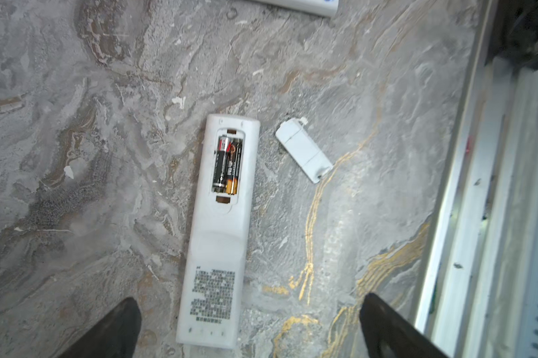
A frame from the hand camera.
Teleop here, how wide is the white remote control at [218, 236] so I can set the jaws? 1.9in
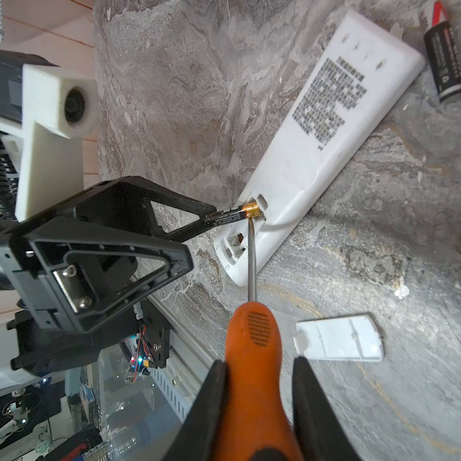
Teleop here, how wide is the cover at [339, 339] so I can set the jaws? 1.1in
